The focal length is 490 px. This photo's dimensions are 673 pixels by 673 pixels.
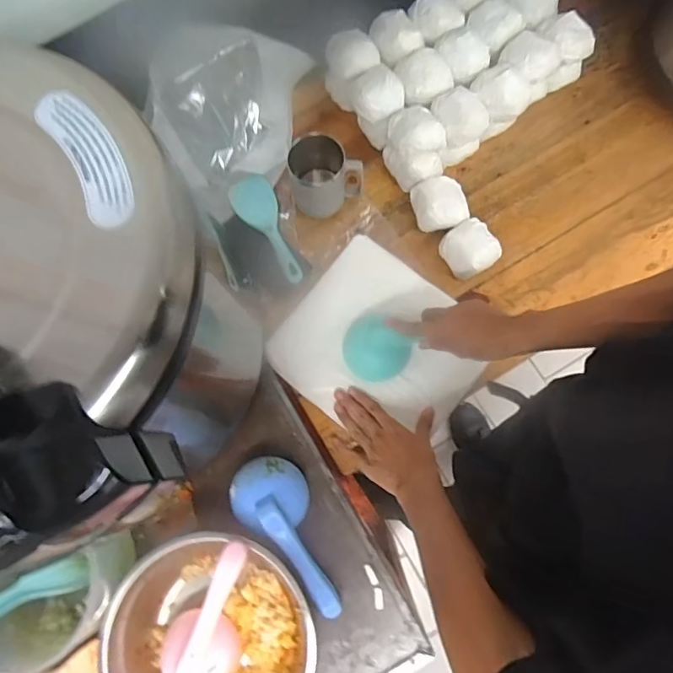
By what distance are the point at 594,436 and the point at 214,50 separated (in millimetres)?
659

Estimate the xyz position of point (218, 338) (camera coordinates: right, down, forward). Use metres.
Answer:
(-0.140, 0.003, 0.588)

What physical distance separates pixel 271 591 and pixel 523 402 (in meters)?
0.382

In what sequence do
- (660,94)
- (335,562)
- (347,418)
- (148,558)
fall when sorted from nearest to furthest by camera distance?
(148,558) → (335,562) → (347,418) → (660,94)

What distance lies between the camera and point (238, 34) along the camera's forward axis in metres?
0.675

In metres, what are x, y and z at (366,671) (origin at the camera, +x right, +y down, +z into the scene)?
(0.036, 0.401, 0.591)

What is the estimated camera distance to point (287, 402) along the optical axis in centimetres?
67.8

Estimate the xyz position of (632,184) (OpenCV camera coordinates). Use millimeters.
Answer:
(468, -241, 781)

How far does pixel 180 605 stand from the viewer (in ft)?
1.998

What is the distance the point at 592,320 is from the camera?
0.527 m

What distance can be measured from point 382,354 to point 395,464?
6.16 inches

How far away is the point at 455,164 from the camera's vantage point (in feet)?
2.609

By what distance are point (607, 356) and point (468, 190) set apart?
490 millimetres

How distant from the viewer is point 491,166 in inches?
31.44

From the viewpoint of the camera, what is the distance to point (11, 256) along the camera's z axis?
69.7 cm

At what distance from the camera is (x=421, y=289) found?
75.0cm

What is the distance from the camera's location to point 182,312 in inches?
17.68

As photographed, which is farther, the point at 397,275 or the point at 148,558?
the point at 397,275

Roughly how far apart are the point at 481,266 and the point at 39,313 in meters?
0.686

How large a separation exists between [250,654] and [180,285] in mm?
453

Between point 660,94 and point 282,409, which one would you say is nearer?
point 282,409

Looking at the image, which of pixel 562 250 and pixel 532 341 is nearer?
pixel 532 341

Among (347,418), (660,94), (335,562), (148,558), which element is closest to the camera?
(148,558)
